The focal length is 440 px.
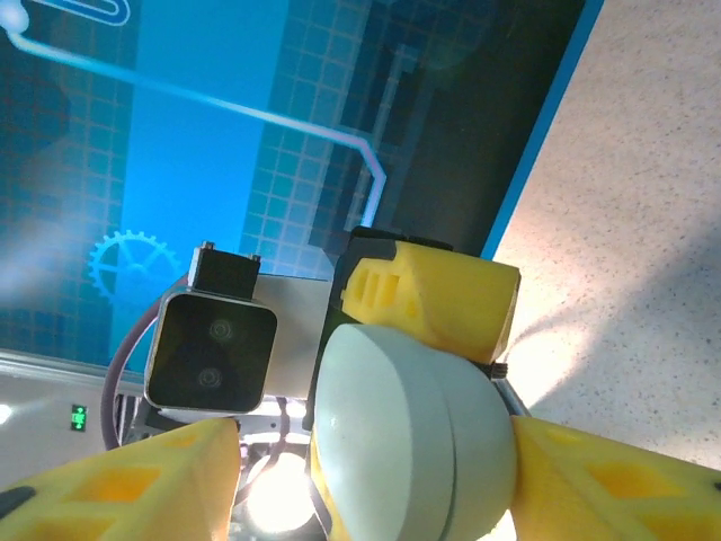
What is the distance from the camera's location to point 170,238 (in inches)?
28.71

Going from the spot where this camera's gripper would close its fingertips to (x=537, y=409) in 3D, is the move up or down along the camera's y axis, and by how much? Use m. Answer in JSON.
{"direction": "down", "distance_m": 0.126}

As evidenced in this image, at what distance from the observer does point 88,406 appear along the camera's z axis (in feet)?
2.701

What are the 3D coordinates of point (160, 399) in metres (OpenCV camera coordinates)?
(-0.070, 0.043, 0.152)

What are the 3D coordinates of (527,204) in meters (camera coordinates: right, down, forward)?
(0.247, -0.105, 0.656)

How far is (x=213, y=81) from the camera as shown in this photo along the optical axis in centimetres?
64.1

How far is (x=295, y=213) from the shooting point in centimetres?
73.4

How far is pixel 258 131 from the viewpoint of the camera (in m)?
0.675

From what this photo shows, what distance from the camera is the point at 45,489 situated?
6.3 centimetres

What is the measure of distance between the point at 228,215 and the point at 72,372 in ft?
1.360

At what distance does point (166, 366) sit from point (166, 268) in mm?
657

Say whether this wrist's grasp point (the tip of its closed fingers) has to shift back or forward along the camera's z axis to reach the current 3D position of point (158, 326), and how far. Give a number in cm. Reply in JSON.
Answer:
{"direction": "forward", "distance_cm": 5.8}

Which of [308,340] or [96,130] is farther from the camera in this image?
[96,130]

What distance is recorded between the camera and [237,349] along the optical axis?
0.530 ft

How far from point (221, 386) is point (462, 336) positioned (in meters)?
0.100

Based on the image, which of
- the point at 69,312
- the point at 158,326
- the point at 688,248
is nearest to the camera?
the point at 158,326

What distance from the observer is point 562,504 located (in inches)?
2.57

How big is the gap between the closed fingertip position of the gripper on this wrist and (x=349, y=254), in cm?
7.1

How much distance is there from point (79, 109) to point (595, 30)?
0.736 m

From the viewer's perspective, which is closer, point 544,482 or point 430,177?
point 544,482

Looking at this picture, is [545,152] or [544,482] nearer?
[544,482]

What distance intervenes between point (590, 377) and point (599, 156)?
0.261 meters

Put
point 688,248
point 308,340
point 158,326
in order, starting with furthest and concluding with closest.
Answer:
point 688,248
point 308,340
point 158,326

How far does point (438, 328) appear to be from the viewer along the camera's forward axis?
3.89 inches

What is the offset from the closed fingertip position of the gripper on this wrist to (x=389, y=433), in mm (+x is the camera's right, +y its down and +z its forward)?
(3, -7, -16)

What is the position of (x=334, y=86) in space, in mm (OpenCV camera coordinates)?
(-42, -283, 660)

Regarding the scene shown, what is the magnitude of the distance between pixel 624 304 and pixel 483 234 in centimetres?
36.5
